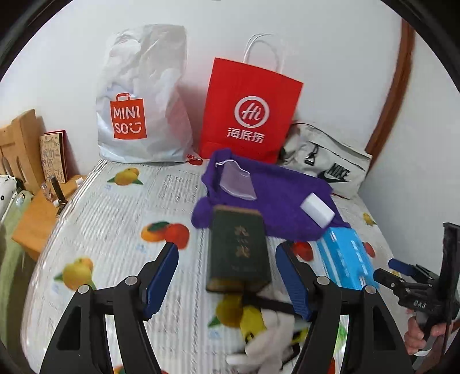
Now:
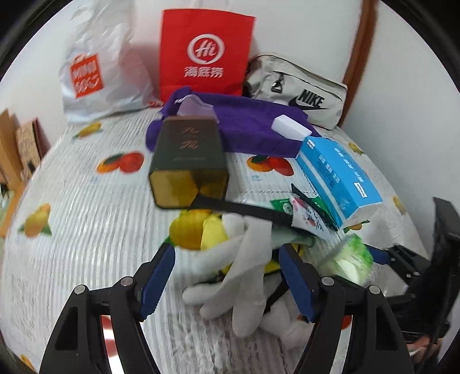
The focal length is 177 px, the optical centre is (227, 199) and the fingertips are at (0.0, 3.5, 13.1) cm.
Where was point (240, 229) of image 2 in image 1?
[275, 324]
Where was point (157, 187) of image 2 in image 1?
[211, 282]
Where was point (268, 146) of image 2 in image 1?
[297, 232]
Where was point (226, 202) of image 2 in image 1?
[265, 299]
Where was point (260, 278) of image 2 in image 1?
[281, 353]
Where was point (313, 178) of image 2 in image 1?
[328, 265]
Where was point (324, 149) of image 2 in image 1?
[342, 242]
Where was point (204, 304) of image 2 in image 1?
[241, 366]
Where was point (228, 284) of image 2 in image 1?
[262, 358]
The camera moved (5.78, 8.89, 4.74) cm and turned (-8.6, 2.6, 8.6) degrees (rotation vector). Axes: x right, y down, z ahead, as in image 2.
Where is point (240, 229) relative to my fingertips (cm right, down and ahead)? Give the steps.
Same point in image 1: (275, 324)
Lens distortion: too large to triangulate
Depth by eye: about 14.7 cm
Right of the camera = (x - centre x) * depth / focal length = (240 - 227) * 14.7 / 177 = 1.1 cm
Down from the camera = (y - centre y) * depth / focal length = (229 - 199) * 14.7 / 177 = 2.5 cm
Offset = (right, down, depth) - fingertips = (1.1, 2.5, 14.7) - (0.0, 3.5, 13.1) = (1.1, -1.0, 1.6) cm
Between the fingers? no
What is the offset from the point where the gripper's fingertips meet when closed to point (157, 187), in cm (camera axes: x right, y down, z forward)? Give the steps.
Same point in image 1: (211, 282)
Lens distortion: too large to triangulate
Depth by eye: about 17.0 cm
Right of the camera: about -7.0 cm
Down from the camera: about -1.3 cm
Offset = (right, down, depth) - fingertips = (-7.0, -1.3, 17.0) - (0.0, 3.5, 13.1) = (-7.0, -4.8, 3.9) cm
Between the fingers? no
